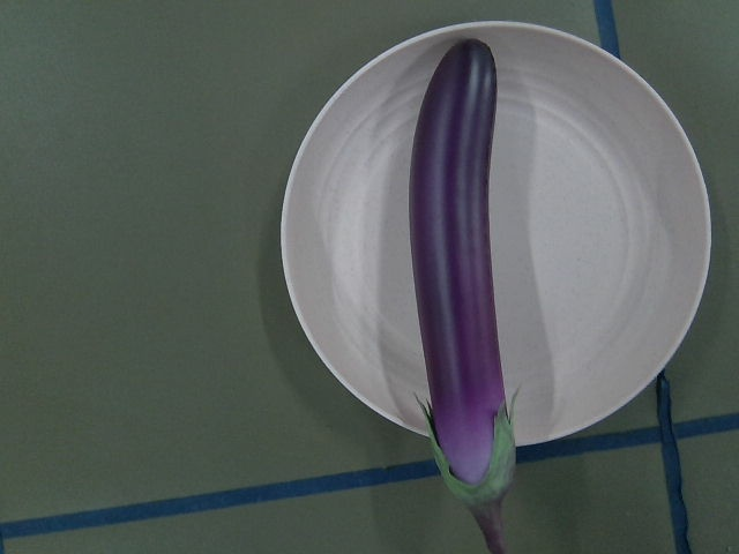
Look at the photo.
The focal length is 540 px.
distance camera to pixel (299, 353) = 31.6 cm
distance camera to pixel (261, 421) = 31.8 cm
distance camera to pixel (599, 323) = 30.8 cm
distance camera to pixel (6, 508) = 31.9 cm
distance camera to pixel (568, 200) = 31.0 cm
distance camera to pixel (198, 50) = 31.6 cm
